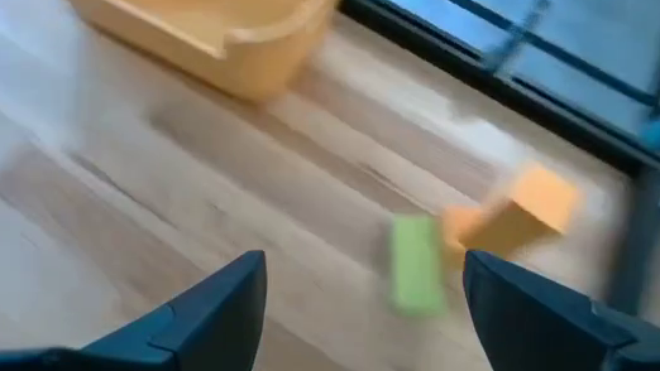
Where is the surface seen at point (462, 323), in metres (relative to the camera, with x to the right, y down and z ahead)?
(0.084, 0.088, 0.259)

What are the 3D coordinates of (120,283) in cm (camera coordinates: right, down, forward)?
(-12.3, 5.8, 24.0)

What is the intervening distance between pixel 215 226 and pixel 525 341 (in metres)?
0.217

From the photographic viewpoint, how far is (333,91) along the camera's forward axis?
0.326 metres

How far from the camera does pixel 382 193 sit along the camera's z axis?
0.293 m

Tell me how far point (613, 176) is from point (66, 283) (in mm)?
400

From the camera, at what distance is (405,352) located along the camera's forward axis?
0.246 metres

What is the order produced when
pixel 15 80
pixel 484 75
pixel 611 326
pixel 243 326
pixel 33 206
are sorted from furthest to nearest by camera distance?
pixel 484 75 > pixel 15 80 > pixel 33 206 > pixel 243 326 > pixel 611 326

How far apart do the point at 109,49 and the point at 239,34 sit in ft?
0.457

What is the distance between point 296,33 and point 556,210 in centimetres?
17.5

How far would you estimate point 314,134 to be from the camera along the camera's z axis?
30.6cm

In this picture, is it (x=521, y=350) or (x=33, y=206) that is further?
(x=33, y=206)

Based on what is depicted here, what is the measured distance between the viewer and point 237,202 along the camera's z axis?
273mm

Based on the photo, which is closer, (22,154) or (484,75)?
(22,154)

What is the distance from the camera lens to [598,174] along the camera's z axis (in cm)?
33.0

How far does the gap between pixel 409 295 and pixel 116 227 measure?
0.609ft

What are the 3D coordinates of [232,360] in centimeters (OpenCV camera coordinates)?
(-1.9, 3.4, 7.9)

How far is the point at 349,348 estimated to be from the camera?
0.243 meters

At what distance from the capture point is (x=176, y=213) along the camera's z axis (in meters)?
0.264

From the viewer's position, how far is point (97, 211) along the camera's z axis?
257 mm

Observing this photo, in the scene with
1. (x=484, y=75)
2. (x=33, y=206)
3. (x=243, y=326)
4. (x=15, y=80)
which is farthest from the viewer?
(x=484, y=75)

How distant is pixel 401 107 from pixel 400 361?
18.9 cm

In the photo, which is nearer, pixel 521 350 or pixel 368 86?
pixel 521 350
